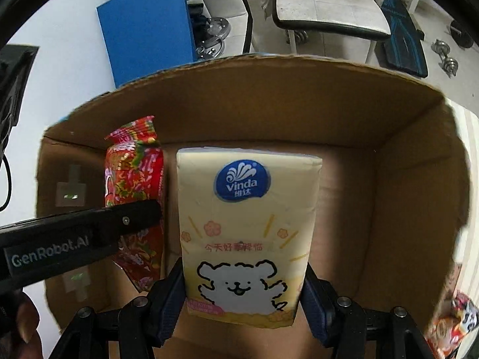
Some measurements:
### Any idea how wide the yellow tissue pack is? (Unit: centimeters) Answer in a sentence.
The estimated width of the yellow tissue pack is 5.6 centimetres.

### How far are the red floral snack packet at (133,161) and the yellow tissue pack at (247,206) from each other? (Unit: centimeters) Answer in a sentence.
The Euclidean distance from the red floral snack packet at (133,161) to the yellow tissue pack at (247,206) measures 8.7 centimetres.

### Checking: how far is the red floral snack packet at (133,161) from my camera right now? (Unit: centimeters) Answer in a sentence.
The z-distance from the camera to the red floral snack packet at (133,161) is 11.5 centimetres.

